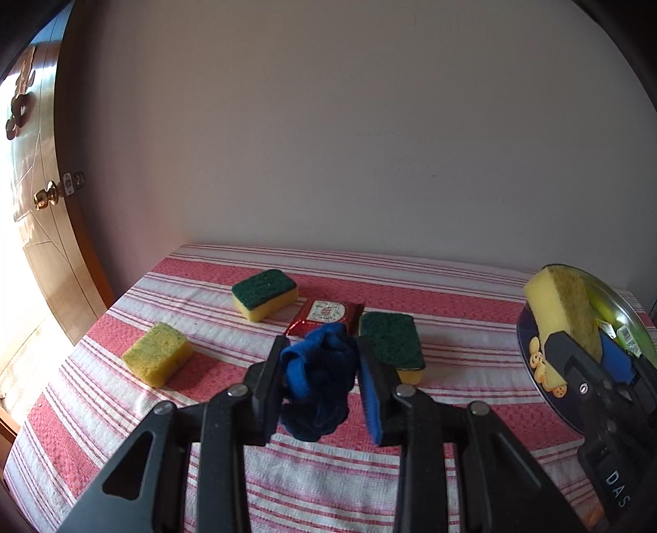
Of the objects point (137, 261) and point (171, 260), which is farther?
point (137, 261)

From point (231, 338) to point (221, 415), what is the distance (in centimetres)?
20.5

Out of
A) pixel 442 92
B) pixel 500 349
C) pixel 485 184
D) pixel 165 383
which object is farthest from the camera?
pixel 485 184

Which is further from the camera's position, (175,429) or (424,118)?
(424,118)

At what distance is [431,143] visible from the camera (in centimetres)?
30.4

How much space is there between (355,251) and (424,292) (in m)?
0.150

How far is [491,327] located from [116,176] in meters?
0.797

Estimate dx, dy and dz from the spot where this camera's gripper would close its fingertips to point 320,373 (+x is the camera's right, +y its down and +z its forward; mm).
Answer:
(0, 0, -42)

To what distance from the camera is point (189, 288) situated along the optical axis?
13.22 inches

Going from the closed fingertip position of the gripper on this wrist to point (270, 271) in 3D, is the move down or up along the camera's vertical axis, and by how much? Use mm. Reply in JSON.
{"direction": "up", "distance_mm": 46}

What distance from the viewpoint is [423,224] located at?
0.376 m

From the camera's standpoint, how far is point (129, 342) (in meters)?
0.240

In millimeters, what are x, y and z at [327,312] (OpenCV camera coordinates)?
(6, 32, 248)

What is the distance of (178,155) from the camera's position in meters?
0.382

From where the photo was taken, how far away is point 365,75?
267mm

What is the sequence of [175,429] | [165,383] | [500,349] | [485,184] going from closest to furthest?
1. [175,429]
2. [165,383]
3. [500,349]
4. [485,184]

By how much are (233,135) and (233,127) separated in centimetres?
1.5

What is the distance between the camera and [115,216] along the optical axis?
49.1 centimetres

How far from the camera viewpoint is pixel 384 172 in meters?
0.346

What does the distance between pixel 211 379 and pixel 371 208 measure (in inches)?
12.86

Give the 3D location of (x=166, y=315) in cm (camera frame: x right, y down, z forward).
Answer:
(-20.4, 4.7, 28.4)

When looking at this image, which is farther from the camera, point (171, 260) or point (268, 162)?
point (171, 260)

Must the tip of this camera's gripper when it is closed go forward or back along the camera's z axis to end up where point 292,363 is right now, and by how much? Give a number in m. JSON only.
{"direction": "back", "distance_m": 0.039}

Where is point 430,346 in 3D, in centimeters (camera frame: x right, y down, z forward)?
(11.5, 6.9, 24.0)

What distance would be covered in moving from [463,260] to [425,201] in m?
0.132

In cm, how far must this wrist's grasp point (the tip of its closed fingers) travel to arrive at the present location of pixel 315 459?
9.8

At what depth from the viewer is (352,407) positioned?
0.614 feet
